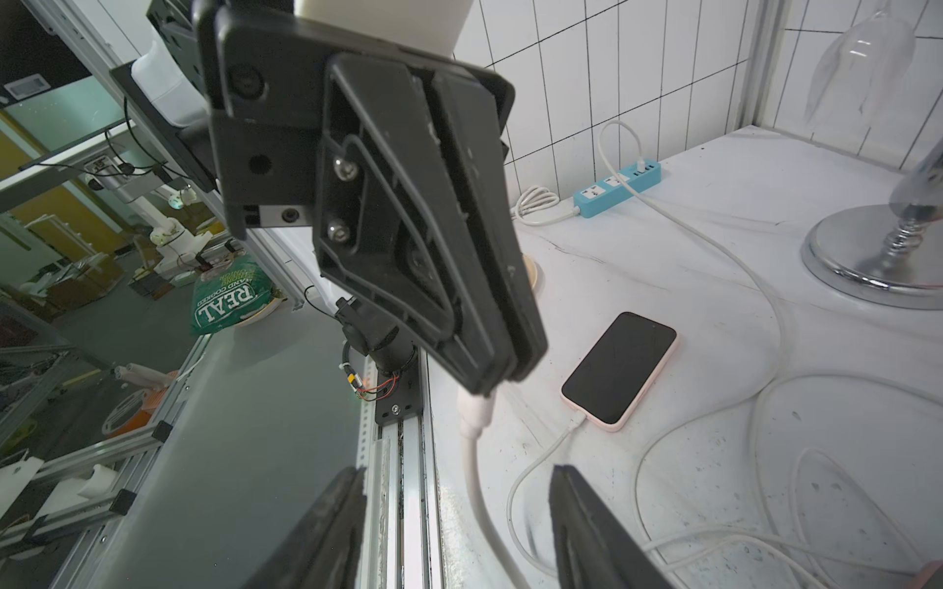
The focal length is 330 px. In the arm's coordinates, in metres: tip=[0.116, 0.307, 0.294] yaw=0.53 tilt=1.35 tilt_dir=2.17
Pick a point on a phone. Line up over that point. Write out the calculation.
Phone: at (604, 389)
Going straight down, the gripper lands: below the image
Offset right in the image ≈ 0.090 m
Offset up in the image ≈ 0.194 m
Image right, in the arm's axes = (cos(yaw), sin(yaw)) = (cos(0.53), sin(0.53)) = (0.863, 0.506)
Image up, in the arm's axes = (-sin(yaw), cos(yaw)) = (-0.506, 0.863)
Move = offset right × image right + offset up × image up = 0.090 × (0.863, 0.506) + 0.194 × (-0.506, 0.863) = (-0.020, 0.213) m
Goal = tip + move = (0.116, 0.307) + (-0.020, 0.213) = (0.096, 0.520) m
Length of the move = √((-0.020)² + 0.213²) = 0.214 m
Already lined up (within 0.02 m)? 0.214 ≥ 0.02, so no
